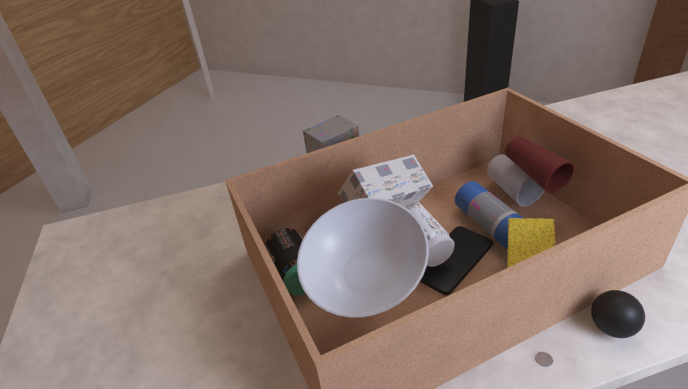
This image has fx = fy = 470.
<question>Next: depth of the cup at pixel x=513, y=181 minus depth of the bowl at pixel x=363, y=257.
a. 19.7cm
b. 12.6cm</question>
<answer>a.</answer>
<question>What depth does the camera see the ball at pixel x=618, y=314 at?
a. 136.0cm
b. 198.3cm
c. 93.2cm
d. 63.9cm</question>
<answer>d.</answer>
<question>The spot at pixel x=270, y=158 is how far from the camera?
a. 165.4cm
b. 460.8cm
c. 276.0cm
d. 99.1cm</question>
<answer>c.</answer>
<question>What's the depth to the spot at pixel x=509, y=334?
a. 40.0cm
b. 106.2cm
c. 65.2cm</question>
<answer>c.</answer>
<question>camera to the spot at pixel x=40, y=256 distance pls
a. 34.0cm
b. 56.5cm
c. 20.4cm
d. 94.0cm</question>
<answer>d.</answer>
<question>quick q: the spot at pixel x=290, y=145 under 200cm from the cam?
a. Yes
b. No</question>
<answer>b.</answer>
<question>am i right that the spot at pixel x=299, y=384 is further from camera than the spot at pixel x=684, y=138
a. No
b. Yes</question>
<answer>a.</answer>
